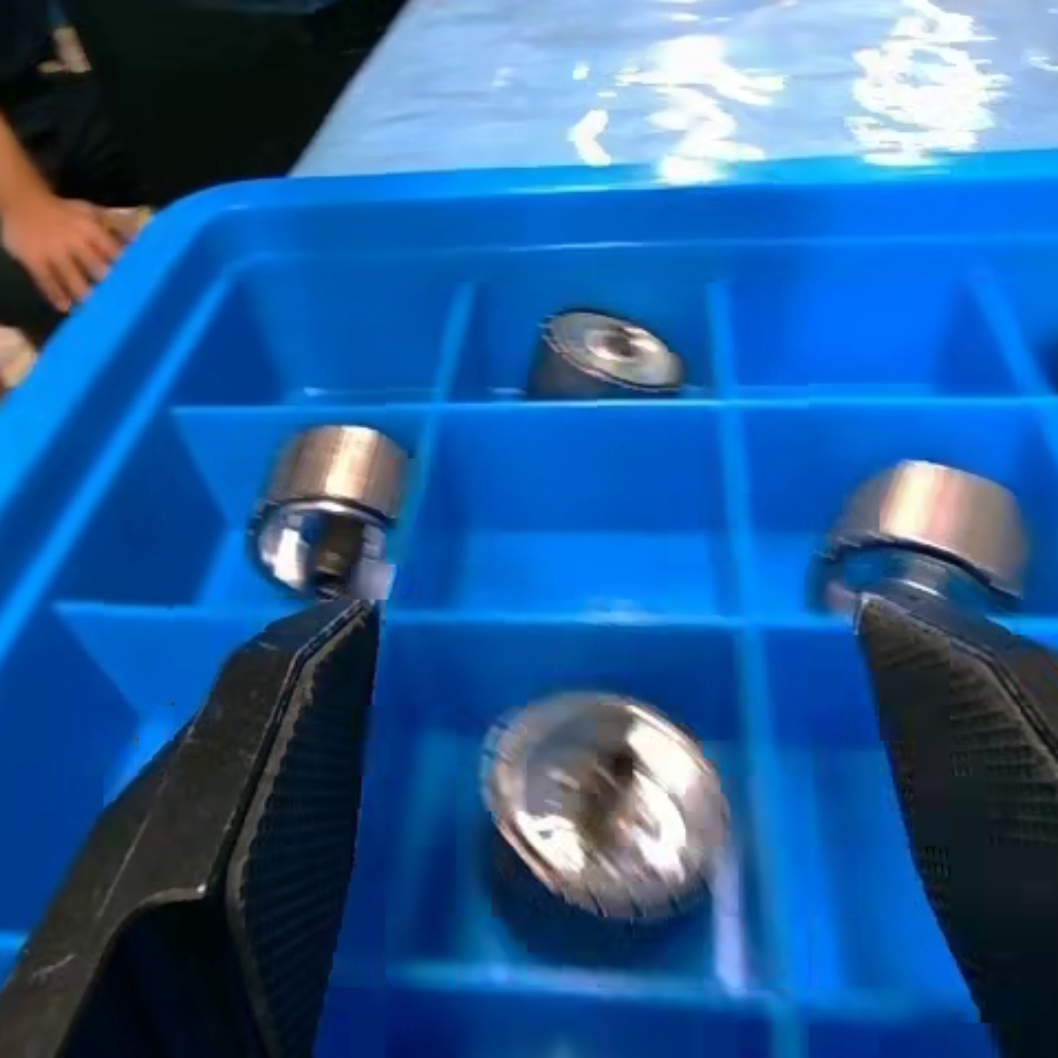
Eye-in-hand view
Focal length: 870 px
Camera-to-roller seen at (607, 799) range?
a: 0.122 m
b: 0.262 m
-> a
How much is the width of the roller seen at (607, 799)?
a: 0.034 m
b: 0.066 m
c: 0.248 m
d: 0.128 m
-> a
